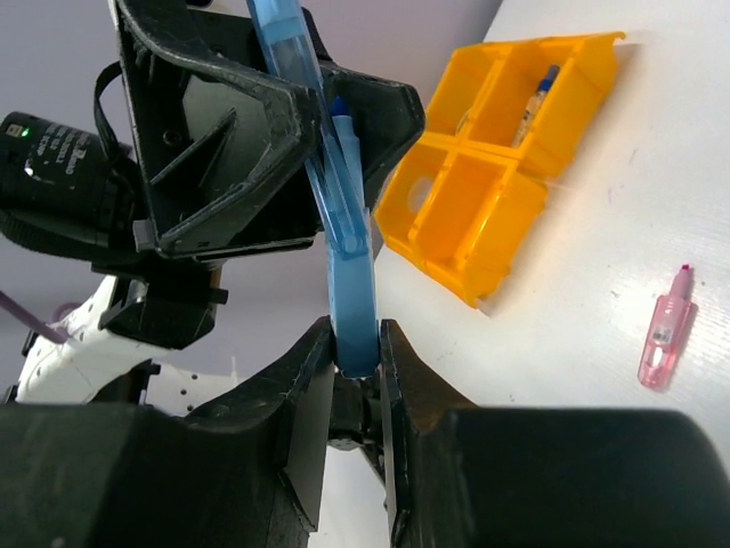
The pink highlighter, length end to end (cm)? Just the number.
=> 11.5
